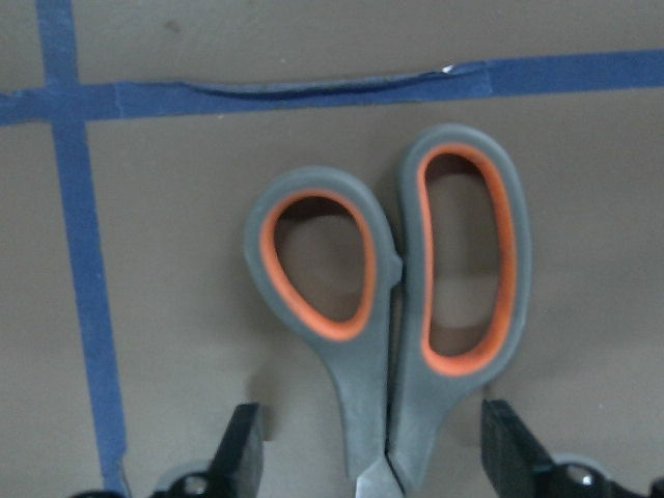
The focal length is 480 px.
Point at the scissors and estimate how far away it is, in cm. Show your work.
Location: (388, 445)
Opposite edges: (315, 349), (530, 248)
Apparent span = sqrt((530 - 315)^2 + (349 - 248)^2) = 238 px
Real span ≈ 6.9 cm
Distance from the camera = focal length * real span / apparent span = 480 * 6.9 / 238 = 13.9 cm
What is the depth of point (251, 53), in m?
0.133
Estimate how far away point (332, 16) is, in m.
0.131
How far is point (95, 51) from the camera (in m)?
0.134
